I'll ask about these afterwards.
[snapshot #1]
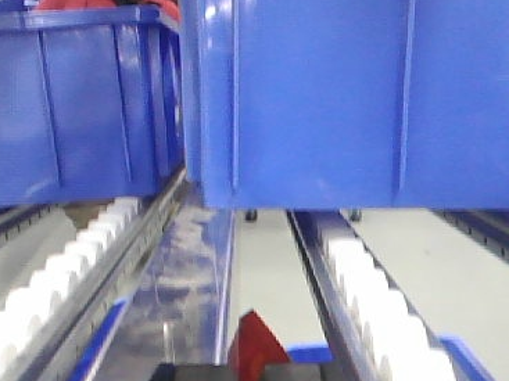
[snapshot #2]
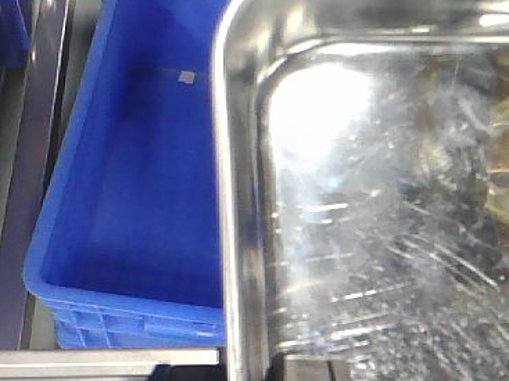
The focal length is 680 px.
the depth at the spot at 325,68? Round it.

approximately 19 centimetres

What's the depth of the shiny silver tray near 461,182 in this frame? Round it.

approximately 18 centimetres

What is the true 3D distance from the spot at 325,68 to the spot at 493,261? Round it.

approximately 7 centimetres

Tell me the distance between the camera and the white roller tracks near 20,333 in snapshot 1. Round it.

approximately 33 centimetres

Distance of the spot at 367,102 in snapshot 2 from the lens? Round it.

approximately 19 centimetres

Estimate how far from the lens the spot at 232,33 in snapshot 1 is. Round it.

approximately 40 centimetres

